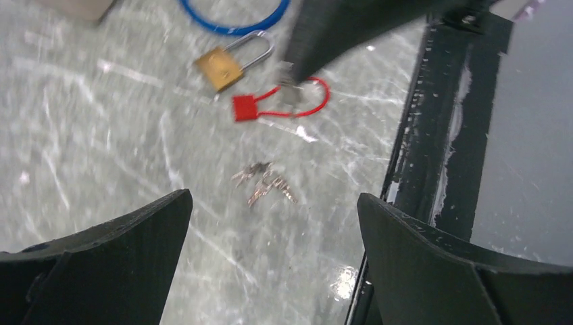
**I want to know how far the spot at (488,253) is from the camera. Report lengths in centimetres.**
7.8

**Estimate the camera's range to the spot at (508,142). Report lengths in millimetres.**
417

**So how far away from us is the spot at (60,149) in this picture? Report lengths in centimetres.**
37.4

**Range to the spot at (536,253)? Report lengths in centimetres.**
37.9

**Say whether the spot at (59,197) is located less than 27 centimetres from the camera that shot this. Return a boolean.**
false

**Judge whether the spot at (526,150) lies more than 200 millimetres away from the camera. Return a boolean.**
true

